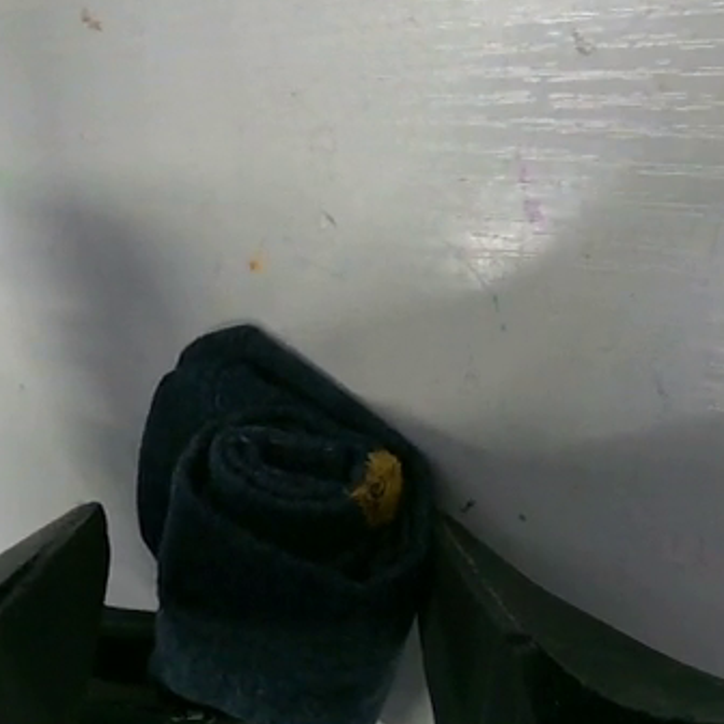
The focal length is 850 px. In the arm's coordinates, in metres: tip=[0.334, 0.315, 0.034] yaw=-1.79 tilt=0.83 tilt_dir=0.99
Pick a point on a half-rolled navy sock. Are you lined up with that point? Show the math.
Half-rolled navy sock: pixel (283, 498)
Going straight down, the gripper lands at: (258, 529)
Error right in the picture ≈ 0.007 m
Error up in the picture ≈ 0.013 m
Picture right, in the arm's axes = (cos(yaw), sin(yaw)) = (cos(-1.79), sin(-1.79)) = (-0.217, -0.976)
Picture up, in the arm's axes = (-sin(yaw), cos(yaw)) = (0.976, -0.217)
Move = error right × picture right + error up × picture up = 0.007 × (-0.217, -0.976) + 0.013 × (0.976, -0.217) = (0.011, -0.010) m
New position = tip + move = (0.334, 0.315) + (0.011, -0.010) = (0.345, 0.305) m
Distance to move = √(0.011² + (-0.010)²) = 0.015 m
Lined up (within 0.02 m)? 0.015 < 0.02, so yes
